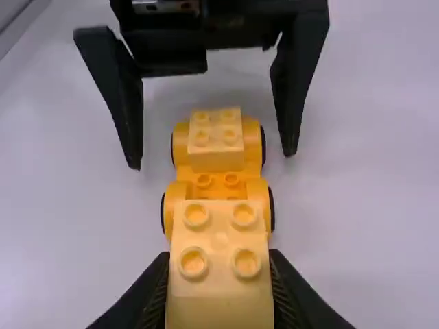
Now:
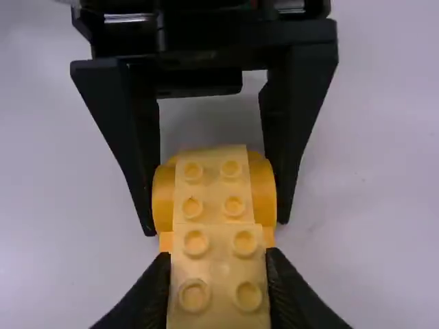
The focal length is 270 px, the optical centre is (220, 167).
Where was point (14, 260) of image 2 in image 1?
[57, 199]
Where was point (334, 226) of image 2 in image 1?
[299, 174]
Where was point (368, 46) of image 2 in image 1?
[335, 53]
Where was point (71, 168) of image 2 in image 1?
[99, 138]
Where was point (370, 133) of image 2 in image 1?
[331, 112]
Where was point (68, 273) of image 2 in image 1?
[97, 206]
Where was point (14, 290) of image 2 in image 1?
[58, 218]
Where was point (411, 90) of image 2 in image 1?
[366, 83]
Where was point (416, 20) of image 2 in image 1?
[373, 34]
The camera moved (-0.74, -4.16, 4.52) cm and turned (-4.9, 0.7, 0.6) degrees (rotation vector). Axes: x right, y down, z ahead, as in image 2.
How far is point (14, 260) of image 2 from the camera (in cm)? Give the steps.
Match in image 1: (57, 199)
Lens distortion: small
Without the rotation = (57, 199) rotated by (4.9, -0.7, -0.6) degrees = (54, 178)
Parallax in y = 178 − 260 = -82 px
Pixels from centre = 178 − 167 = 11 px
Depth = (focal length × move down − pixels from centre × move ahead) ÷ parallax = (270 × (-4.16) − 11 × 4.52) ÷ (-82) = (-1123.2 − 49.72) ÷ (-82) = -1172.92 ÷ (-82) = 14.3 cm
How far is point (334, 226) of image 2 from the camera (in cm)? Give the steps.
Match in image 1: (299, 174)
Lens distortion: small
Without the rotation = (299, 174) rotated by (4.9, -0.7, -0.6) degrees = (295, 150)
Parallax in y = 150 − 226 = -76 px
Pixels from centre = 150 − 167 = -17 px
Depth = (focal length × move down − pixels from centre × move ahead) ÷ parallax = (270 × (-4.16) − (-17) × 4.52) ÷ (-76) = (-1123.2 − (-76.84)) ÷ (-76) = -1046.36 ÷ (-76) = 13.8 cm
